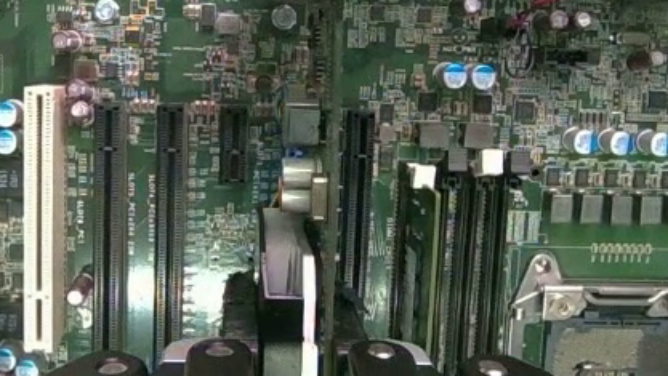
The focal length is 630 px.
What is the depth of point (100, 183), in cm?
21.0
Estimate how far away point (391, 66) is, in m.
0.21
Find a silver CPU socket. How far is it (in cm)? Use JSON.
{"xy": [620, 338], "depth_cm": 21.9}
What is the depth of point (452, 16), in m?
0.21
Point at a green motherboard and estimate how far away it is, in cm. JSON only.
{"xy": [194, 60], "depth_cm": 20.9}
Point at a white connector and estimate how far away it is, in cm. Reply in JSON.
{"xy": [40, 213], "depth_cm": 20.1}
